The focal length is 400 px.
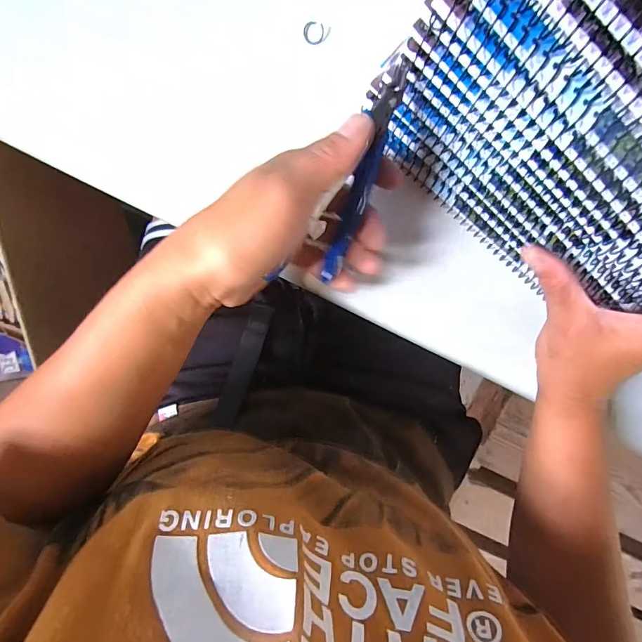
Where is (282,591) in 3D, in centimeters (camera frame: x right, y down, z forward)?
(-1.6, 11.2, 16.4)

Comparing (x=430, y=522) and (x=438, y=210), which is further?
(x=438, y=210)

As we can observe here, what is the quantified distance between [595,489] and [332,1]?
1.162 ft

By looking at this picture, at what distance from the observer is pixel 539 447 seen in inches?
10.57

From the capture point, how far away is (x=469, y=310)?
294 mm

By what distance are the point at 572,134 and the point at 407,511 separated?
21.5cm

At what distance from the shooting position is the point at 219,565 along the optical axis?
0.18 m

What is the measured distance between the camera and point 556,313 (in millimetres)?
233

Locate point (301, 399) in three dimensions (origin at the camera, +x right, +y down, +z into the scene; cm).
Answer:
(-1.8, 7.5, 38.0)

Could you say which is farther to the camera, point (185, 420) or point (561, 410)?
point (185, 420)

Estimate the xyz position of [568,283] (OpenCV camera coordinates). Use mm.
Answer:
(138, -21, 221)

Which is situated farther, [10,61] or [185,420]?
[185,420]

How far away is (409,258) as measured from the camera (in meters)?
0.28

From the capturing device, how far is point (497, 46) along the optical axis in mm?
162

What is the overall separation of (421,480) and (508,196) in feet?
0.89

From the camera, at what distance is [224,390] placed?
375 mm

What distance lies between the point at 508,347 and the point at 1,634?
0.31 metres

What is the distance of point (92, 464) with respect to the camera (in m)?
0.23

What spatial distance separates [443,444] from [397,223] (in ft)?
0.84

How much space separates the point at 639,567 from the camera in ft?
3.50

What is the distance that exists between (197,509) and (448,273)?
21.9 centimetres

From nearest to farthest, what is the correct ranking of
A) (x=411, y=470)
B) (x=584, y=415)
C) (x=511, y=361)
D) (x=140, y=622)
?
1. (x=140, y=622)
2. (x=584, y=415)
3. (x=511, y=361)
4. (x=411, y=470)

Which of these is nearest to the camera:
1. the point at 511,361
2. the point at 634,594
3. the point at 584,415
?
the point at 584,415
